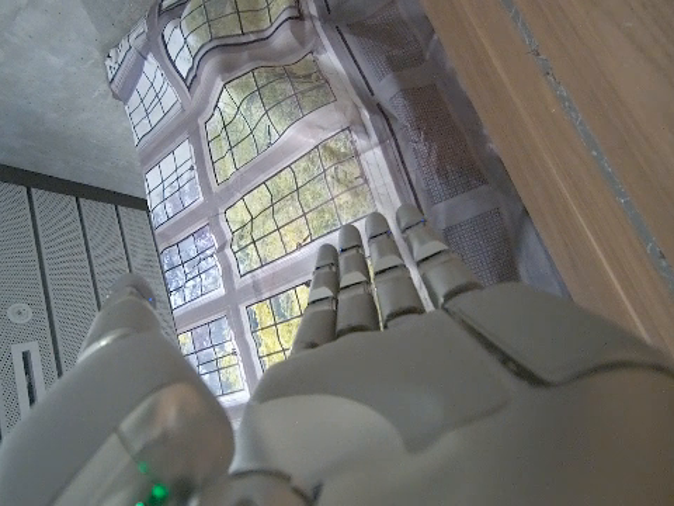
farther one between the spot at [673, 231] and the spot at [149, 127]: the spot at [149, 127]
depth reading for the spot at [368, 34]: 25.4 in
camera-to-spot at [225, 38] distance: 27.7 in
